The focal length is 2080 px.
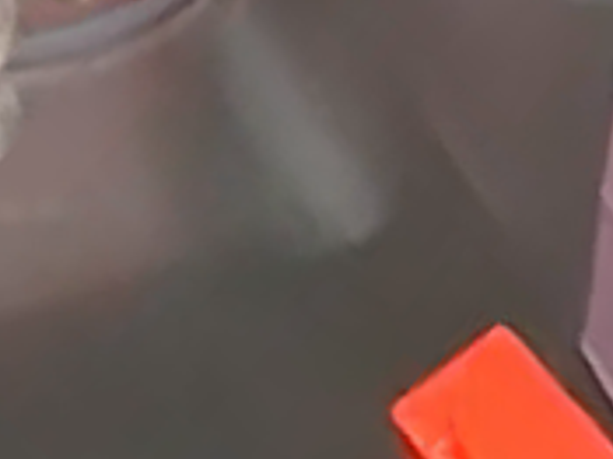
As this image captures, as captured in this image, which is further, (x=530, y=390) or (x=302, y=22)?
(x=302, y=22)

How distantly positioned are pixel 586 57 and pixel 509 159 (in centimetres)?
9.5

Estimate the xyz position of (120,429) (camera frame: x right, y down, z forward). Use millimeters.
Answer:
(-128, 138, 1469)

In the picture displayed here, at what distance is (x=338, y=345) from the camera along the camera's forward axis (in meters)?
1.401

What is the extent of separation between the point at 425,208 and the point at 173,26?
0.366 meters

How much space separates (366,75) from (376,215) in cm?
9.4

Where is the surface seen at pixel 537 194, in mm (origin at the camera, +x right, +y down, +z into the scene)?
(144, -22, 1289)

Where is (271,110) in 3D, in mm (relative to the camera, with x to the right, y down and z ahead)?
(-23, -80, 1404)

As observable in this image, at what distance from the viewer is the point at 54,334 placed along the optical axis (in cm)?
149.3

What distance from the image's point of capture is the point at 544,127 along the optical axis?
1.270 meters

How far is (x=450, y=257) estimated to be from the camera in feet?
4.414

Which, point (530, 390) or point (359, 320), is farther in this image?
point (359, 320)

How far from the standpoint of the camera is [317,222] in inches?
55.18

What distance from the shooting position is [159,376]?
1.461 meters

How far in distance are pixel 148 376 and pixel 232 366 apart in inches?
2.51

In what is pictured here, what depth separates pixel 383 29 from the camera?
1.339 m

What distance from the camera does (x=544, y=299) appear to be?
1.287 m

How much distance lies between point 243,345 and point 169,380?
6.0cm

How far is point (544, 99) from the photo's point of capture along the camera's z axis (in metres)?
1.267
